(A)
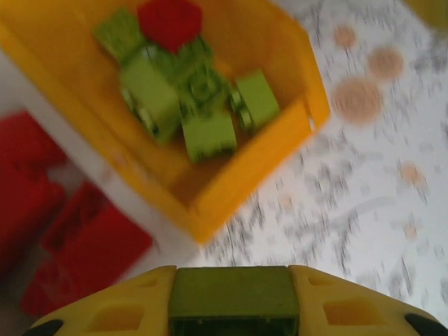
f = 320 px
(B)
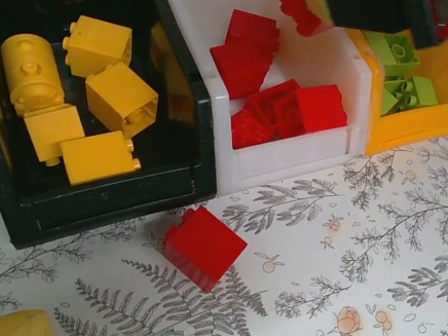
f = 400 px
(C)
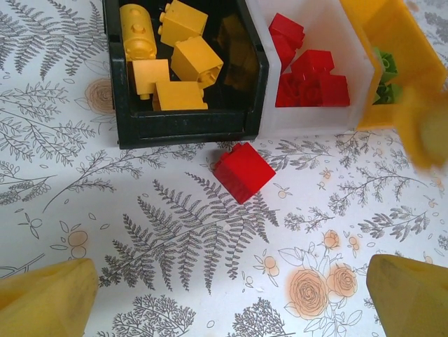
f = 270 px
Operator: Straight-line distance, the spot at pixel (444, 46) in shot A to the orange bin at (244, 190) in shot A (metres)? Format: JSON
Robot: {"estimate_m": 0.207}
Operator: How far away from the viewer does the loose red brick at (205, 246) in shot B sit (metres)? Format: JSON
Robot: {"estimate_m": 0.238}
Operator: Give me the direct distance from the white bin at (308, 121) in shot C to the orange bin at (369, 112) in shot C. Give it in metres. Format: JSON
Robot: {"estimate_m": 0.080}
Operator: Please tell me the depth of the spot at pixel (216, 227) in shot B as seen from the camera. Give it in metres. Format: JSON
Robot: {"estimate_m": 0.245}
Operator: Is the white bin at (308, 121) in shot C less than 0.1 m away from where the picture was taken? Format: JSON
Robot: {"estimate": false}
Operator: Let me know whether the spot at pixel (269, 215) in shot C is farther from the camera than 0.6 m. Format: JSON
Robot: {"estimate": false}
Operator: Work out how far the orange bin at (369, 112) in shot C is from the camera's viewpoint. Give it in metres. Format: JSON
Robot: {"estimate_m": 0.290}
